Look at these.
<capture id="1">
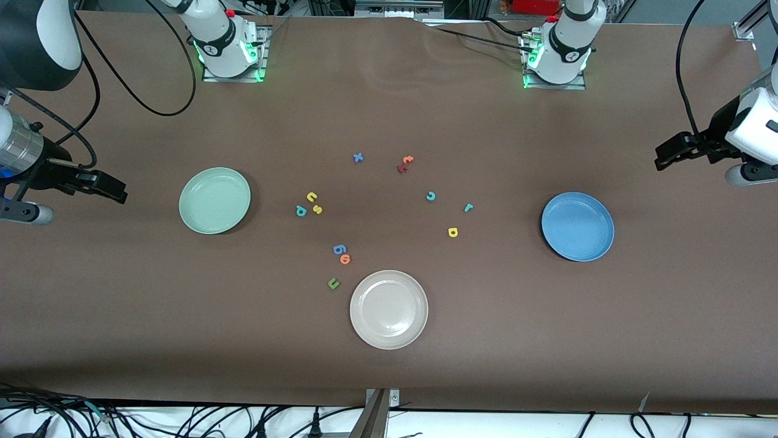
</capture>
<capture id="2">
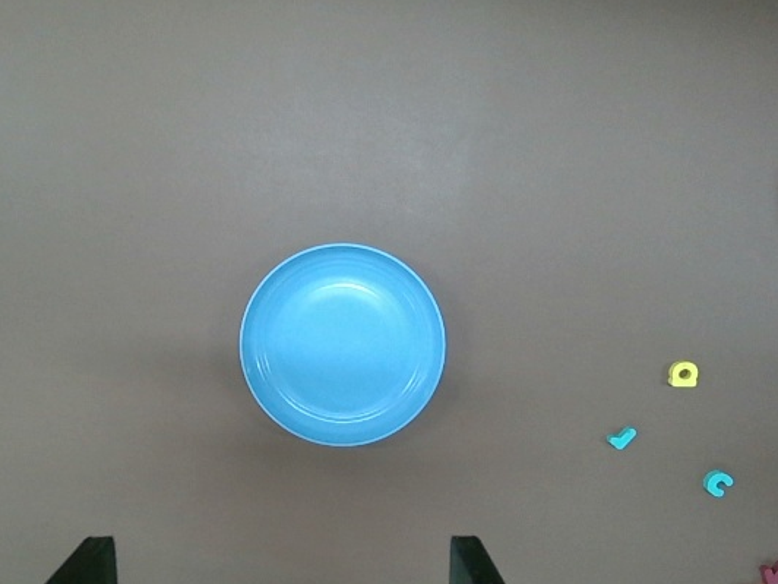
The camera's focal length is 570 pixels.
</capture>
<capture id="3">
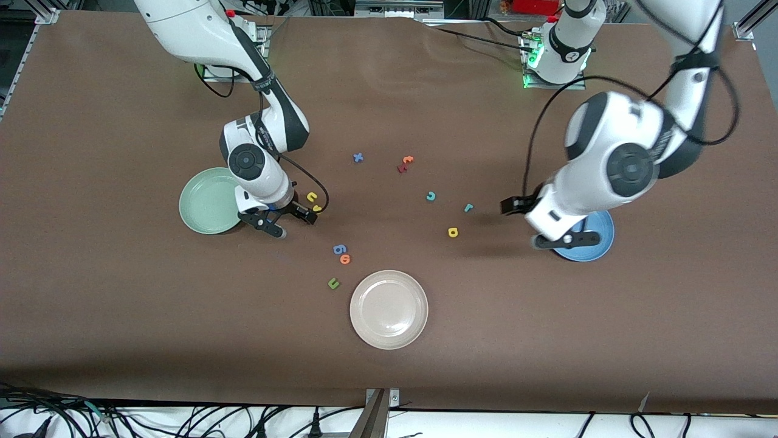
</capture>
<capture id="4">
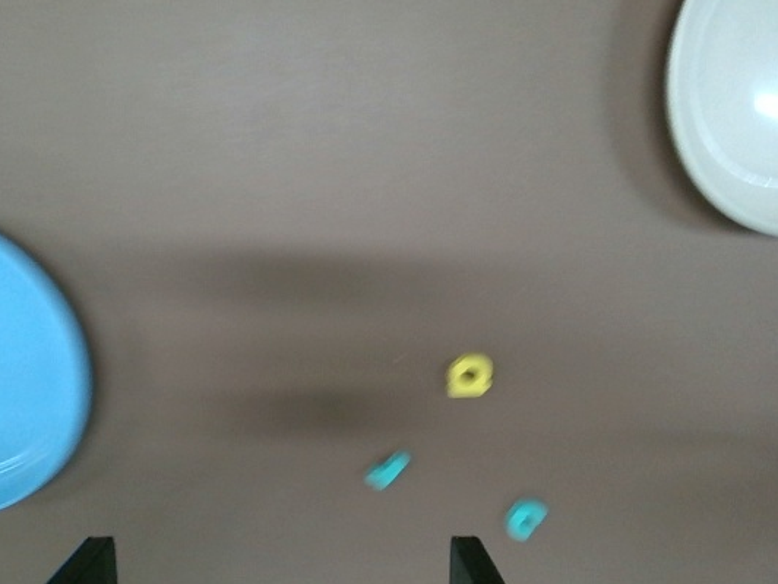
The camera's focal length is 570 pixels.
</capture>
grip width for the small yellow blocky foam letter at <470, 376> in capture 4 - 3.1 cm
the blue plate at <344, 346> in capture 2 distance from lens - 56.2 cm
